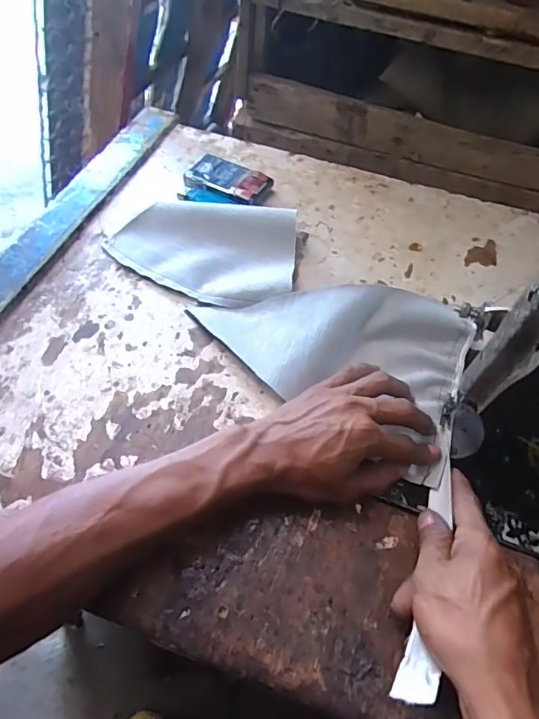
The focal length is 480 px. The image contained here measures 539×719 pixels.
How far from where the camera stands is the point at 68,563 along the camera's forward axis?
28.5cm

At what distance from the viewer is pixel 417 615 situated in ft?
1.008

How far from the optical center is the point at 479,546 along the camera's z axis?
319mm

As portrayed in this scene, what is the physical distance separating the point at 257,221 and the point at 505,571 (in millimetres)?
404

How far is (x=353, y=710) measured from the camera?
12.42 inches

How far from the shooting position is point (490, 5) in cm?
54.5

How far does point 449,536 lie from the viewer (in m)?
0.343

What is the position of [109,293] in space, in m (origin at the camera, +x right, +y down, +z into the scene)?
(-0.166, -0.068, 0.501)

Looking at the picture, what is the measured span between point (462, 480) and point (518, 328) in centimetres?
13.8

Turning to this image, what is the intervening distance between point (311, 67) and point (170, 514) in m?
0.617

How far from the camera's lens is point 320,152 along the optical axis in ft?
2.438

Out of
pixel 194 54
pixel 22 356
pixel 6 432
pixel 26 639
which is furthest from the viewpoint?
pixel 194 54

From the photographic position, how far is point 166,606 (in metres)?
0.341

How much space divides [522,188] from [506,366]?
48.8 cm

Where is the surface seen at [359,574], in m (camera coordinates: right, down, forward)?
(0.068, 0.163, 0.364)

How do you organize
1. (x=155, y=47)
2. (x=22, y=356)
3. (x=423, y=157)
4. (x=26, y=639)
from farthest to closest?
(x=155, y=47) → (x=423, y=157) → (x=22, y=356) → (x=26, y=639)

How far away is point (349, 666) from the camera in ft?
1.077

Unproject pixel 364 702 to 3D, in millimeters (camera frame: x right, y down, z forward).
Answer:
(63, 227, 318)

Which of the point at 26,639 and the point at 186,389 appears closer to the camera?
the point at 26,639

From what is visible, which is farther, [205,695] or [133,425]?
[205,695]

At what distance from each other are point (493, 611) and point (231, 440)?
0.200m

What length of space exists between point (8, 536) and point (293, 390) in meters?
0.245

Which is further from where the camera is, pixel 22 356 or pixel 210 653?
pixel 22 356
